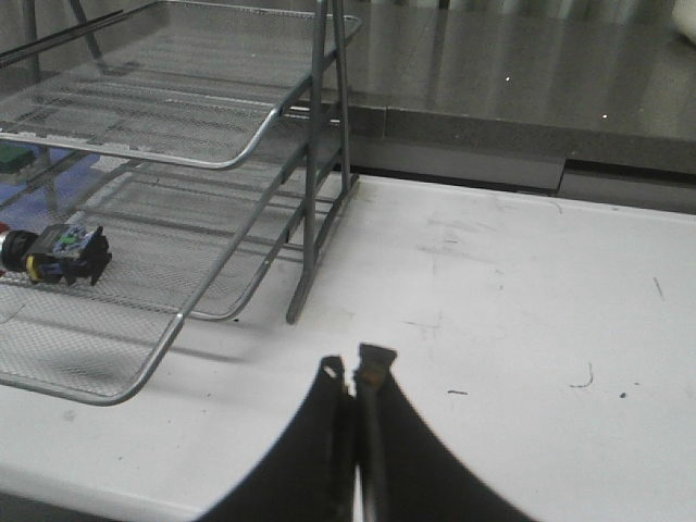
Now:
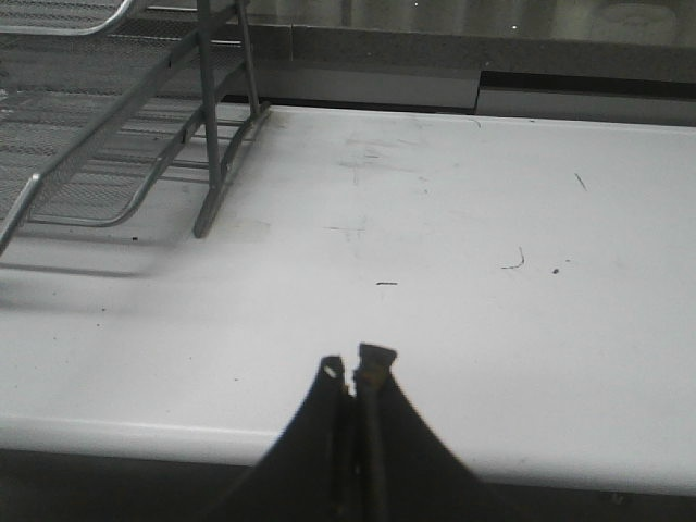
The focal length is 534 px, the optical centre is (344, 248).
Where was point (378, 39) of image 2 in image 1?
[467, 125]
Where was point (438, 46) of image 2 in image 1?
[525, 134]
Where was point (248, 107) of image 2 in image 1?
[340, 179]
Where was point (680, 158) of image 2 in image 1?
out of view
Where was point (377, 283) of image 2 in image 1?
[449, 391]
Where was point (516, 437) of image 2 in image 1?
out of view
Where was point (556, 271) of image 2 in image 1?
[623, 395]
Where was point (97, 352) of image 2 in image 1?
[204, 439]
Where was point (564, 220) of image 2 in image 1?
[638, 334]
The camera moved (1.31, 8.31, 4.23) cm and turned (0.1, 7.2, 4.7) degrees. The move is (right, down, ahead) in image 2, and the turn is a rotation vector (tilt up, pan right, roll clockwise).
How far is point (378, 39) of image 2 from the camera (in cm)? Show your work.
Match in image 1: (467, 125)
Lens distortion: small
With the camera's turn undone = (467, 125) rotated by (-0.1, -7.2, -4.7) degrees = (388, 122)
Parallax in y = 122 - 39 = 83 px
Pixels from centre = 122 - 248 = -126 px
Depth = (focal length × move down - pixels from centre × move ahead) / parallax = (534 × 8.31 - (-126) × 4.23) / 83 = (4437.54 - (-532.98)) / 83 = 4970.52 / 83 = 59.9 cm
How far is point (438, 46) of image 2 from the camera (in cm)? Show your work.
Match in image 1: (525, 134)
Lens distortion: small
With the camera's turn undone = (525, 134) rotated by (-0.1, -7.2, -4.7) degrees = (443, 127)
Parallax in y = 127 - 46 = 81 px
Pixels from centre = 127 - 248 = -121 px
Depth = (focal length × move down - pixels from centre × move ahead) / parallax = (534 × 8.31 - (-121) × 4.23) / 81 = (4437.54 - (-511.83)) / 81 = 4949.37 / 81 = 61.1 cm
